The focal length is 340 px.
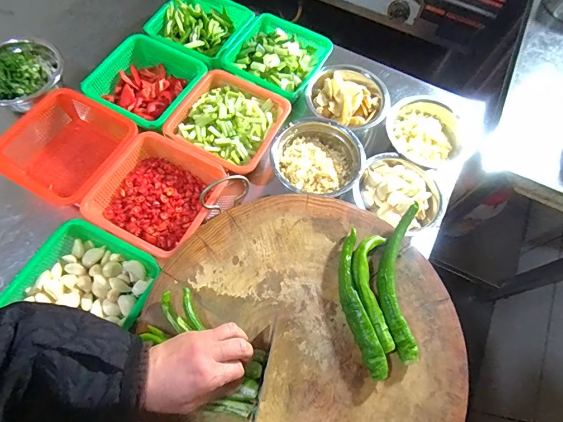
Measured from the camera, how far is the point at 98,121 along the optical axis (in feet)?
2.011

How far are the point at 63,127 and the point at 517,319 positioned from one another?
1379mm

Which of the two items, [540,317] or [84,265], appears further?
[540,317]

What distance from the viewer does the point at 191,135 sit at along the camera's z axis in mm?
575

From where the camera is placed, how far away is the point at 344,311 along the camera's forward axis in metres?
0.440

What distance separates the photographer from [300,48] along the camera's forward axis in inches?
27.09

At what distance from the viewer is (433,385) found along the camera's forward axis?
42.0cm

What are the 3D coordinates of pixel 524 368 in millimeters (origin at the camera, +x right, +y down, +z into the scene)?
(721, 468, 1015)

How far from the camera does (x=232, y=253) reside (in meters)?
0.474

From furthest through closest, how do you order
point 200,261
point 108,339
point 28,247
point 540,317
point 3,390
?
point 540,317
point 28,247
point 200,261
point 108,339
point 3,390

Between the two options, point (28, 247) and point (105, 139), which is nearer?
point (28, 247)

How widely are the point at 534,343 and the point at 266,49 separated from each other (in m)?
1.111

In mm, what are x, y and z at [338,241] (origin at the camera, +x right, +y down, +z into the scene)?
(81, 44, 489)

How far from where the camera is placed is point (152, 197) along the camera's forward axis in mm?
556

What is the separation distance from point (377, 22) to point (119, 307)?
1.363 meters

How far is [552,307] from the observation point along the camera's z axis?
0.999 metres

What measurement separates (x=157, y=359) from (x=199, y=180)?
12.61 inches

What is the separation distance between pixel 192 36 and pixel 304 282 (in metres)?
0.533

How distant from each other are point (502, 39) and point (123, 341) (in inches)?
59.58

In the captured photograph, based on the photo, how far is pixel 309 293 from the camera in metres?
0.460

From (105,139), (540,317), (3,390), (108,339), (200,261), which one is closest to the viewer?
(3,390)

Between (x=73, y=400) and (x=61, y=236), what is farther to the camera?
(x=61, y=236)

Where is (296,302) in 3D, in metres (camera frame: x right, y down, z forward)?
(0.020, 0.121, 0.454)
